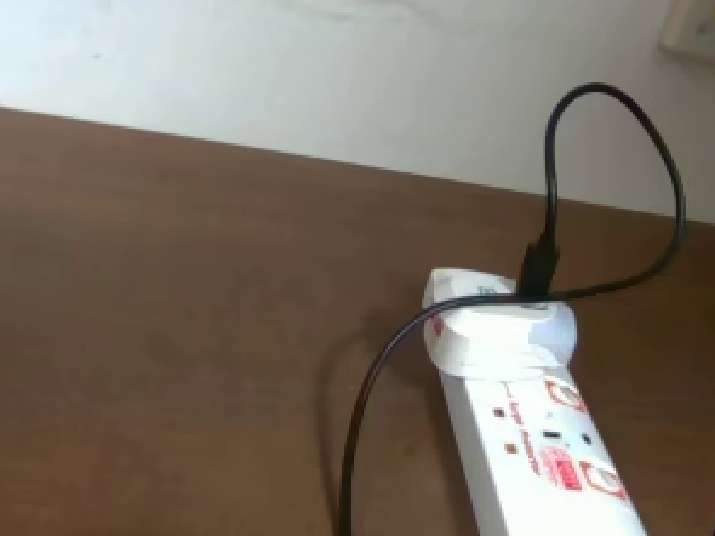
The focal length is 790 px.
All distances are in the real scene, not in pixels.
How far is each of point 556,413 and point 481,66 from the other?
0.331 m

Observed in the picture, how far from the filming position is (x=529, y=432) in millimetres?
353

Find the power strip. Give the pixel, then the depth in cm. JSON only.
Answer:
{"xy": [539, 452], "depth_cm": 34.3}

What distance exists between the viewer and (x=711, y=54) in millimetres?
624

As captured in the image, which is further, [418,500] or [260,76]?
[260,76]

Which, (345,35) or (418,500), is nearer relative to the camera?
(418,500)

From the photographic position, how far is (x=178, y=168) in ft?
1.848

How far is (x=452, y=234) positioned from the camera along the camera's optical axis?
569mm

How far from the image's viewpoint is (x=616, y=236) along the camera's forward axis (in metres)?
0.638

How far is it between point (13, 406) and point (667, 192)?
0.564 metres

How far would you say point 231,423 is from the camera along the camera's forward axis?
355 mm

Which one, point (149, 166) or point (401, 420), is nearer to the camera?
point (401, 420)

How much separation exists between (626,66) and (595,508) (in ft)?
1.359

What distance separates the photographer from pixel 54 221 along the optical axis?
465 mm

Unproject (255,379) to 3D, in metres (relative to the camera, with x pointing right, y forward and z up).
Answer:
(-0.050, 0.385, -0.054)

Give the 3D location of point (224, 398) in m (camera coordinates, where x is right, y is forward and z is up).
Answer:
(-0.062, 0.367, -0.061)

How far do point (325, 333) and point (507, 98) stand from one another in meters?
0.295

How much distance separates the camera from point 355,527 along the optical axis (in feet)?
1.053
